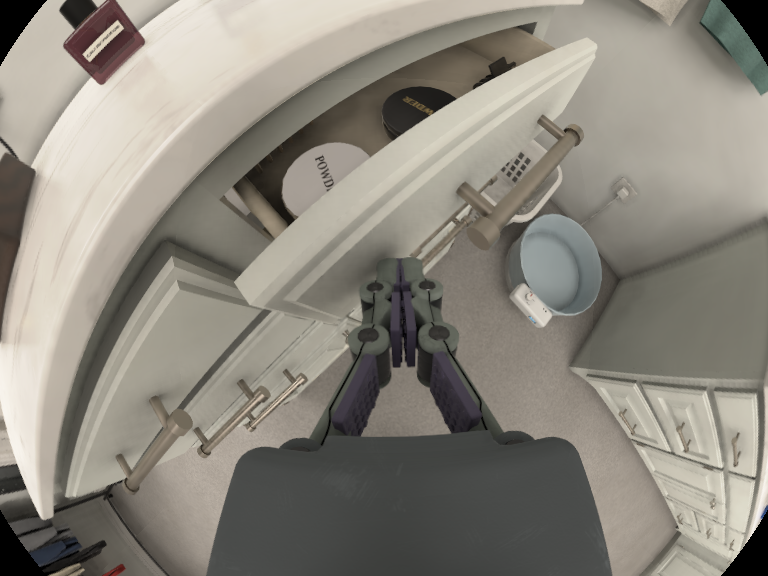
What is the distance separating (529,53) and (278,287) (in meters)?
0.327

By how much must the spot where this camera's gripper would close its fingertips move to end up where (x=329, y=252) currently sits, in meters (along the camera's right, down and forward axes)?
(-0.029, -0.015, -0.041)

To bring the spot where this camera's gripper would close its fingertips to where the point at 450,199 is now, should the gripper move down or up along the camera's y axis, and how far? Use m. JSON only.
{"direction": "up", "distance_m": 0.057}

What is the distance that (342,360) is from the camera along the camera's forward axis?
95.6 centimetres

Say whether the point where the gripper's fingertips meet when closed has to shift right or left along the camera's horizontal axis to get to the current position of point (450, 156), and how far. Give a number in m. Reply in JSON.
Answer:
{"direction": "right", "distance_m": 0.021}

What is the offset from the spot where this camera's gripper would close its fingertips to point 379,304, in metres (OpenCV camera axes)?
(-0.011, 0.006, -0.027)

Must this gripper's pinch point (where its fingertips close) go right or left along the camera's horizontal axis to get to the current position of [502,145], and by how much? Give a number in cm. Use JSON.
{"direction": "right", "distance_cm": 7.0}

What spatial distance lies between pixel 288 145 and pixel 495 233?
190mm

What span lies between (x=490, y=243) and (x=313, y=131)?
18.2 cm

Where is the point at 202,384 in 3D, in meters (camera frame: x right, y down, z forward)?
(-0.185, 0.098, 0.216)

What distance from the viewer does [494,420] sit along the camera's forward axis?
6.9cm

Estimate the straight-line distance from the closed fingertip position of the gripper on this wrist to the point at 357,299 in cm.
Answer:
4.7

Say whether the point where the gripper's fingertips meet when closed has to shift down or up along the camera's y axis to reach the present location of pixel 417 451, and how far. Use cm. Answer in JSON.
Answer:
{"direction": "down", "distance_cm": 3.3}

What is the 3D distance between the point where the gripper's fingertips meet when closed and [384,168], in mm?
65

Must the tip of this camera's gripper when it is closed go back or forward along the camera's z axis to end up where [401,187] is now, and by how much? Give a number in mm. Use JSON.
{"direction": "back", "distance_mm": 38}

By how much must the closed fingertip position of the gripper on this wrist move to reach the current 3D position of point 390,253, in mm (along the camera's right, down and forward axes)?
(-5, -21, 13)

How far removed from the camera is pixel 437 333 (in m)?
0.093

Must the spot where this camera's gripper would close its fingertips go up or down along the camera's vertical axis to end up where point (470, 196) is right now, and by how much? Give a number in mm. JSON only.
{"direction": "up", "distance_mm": 56}

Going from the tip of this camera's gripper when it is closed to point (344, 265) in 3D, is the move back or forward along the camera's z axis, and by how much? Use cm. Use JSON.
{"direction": "back", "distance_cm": 2.8}

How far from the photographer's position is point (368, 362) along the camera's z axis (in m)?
0.085
